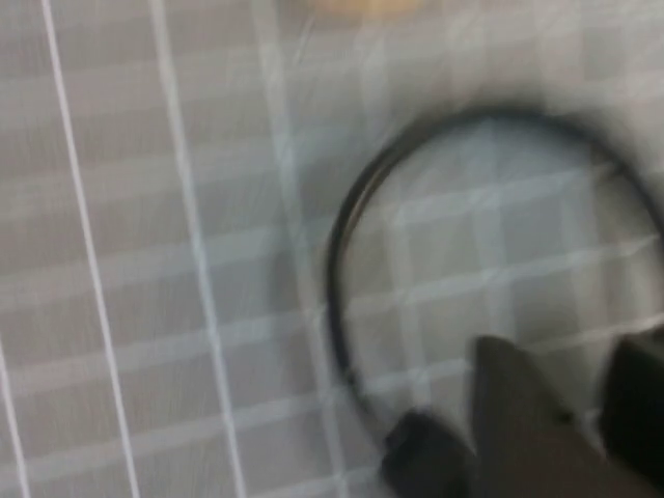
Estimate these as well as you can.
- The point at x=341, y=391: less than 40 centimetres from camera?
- yes
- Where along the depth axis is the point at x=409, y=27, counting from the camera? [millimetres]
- 344 millimetres
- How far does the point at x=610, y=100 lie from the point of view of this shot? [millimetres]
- 342 millimetres
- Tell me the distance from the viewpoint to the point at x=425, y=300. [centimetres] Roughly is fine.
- 33 centimetres
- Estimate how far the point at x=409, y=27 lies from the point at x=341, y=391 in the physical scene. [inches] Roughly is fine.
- 8 inches
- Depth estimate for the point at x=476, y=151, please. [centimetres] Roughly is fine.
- 34 centimetres
